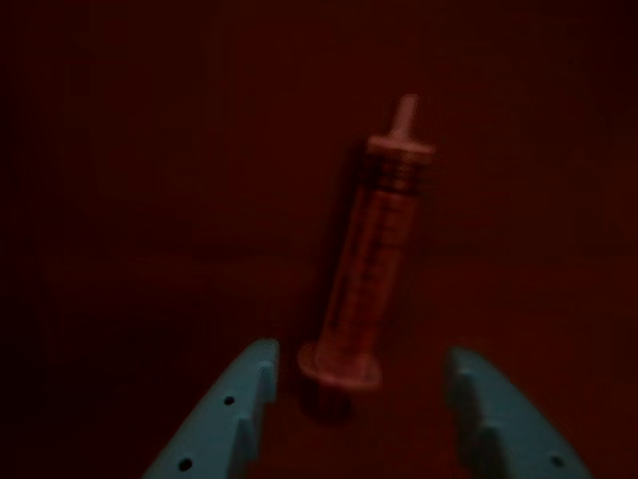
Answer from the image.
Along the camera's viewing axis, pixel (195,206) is 17.7 centimetres out.
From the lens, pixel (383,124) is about 16.8 centimetres away.
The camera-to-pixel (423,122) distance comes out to 17.0 centimetres.
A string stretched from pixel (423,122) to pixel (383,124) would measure 1.3 centimetres.
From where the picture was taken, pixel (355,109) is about 16.4 centimetres away.
